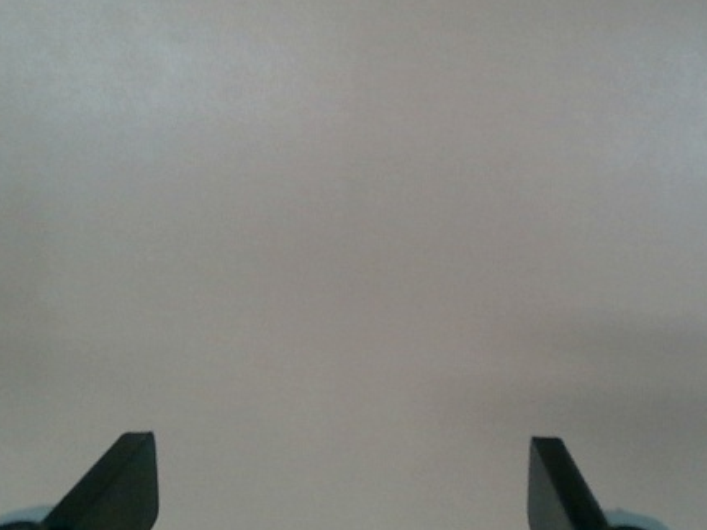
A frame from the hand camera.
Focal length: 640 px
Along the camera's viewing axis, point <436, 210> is 22.5 in out.
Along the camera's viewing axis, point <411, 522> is 24.3 in out.
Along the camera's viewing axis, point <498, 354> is 23.1 in out.
